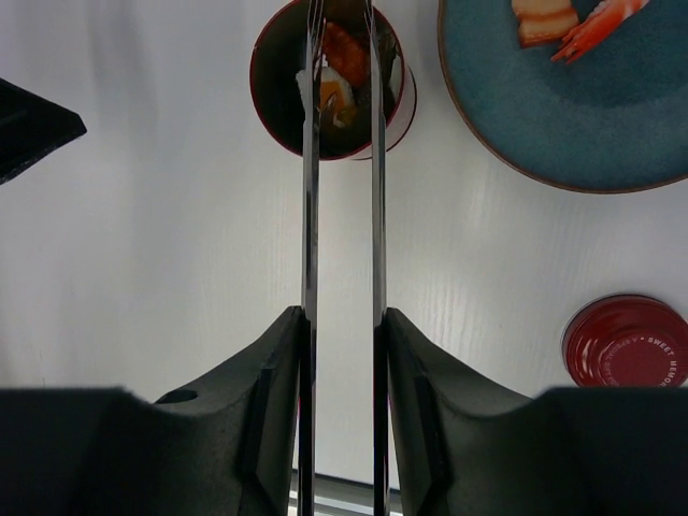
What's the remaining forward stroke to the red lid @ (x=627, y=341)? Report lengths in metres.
Roughly 0.061 m.

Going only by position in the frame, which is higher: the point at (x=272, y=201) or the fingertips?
The point at (x=272, y=201) is higher in the frame.

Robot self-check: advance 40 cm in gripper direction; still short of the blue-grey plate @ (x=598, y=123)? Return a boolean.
false

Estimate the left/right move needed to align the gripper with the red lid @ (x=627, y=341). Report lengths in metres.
Approximately 0.193 m right.

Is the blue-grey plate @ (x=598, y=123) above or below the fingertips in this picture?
In the picture, the blue-grey plate @ (x=598, y=123) is above the fingertips.

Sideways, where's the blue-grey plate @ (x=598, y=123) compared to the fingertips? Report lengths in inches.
6.5 in right, approximately.

